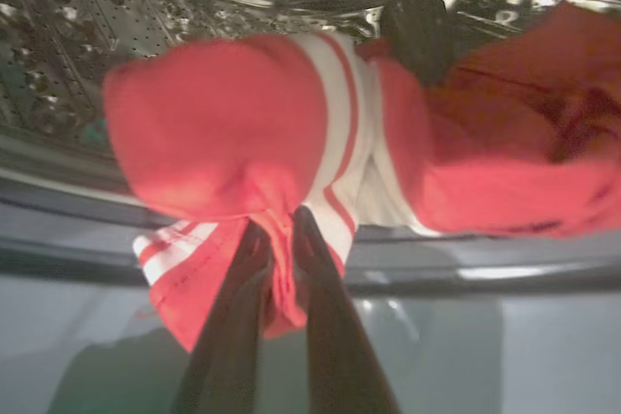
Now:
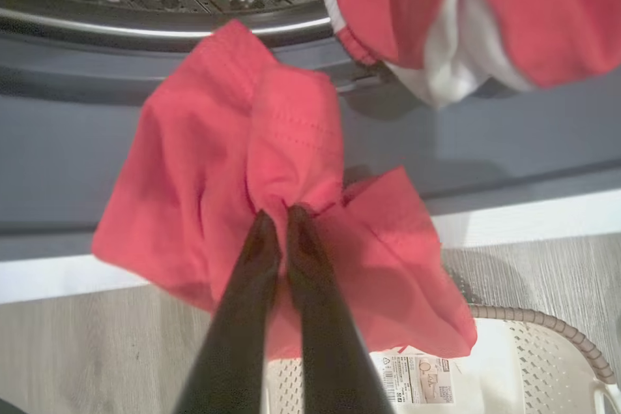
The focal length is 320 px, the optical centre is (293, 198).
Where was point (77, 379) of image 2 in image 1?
out of view
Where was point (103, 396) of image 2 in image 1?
out of view
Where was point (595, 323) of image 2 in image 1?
out of view
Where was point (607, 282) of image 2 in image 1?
out of view
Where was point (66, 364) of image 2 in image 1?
out of view
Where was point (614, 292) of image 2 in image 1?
out of view
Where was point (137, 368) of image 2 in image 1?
out of view
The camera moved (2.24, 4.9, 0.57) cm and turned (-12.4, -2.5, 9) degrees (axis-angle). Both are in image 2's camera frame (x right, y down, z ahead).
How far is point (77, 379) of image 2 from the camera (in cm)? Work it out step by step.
In image 1: out of view, so can't triangulate
Depth by eye ≈ 49.8 cm
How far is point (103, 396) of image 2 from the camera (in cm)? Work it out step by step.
In image 1: out of view, so can't triangulate
Depth by eye ≈ 48.8 cm
